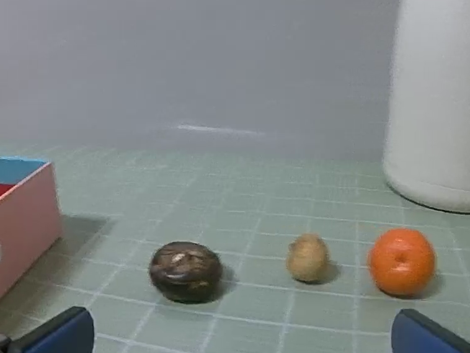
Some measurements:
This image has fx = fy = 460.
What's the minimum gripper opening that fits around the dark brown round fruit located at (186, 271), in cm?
Roughly 4.0 cm
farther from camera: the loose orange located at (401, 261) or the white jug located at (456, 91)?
The white jug
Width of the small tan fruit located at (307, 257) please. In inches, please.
Roughly 1.0 in
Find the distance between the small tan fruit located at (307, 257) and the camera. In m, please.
Roughly 0.253 m
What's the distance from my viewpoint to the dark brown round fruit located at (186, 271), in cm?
Roughly 23.9 cm
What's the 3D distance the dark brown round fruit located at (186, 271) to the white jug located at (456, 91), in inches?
Roughly 9.2 in
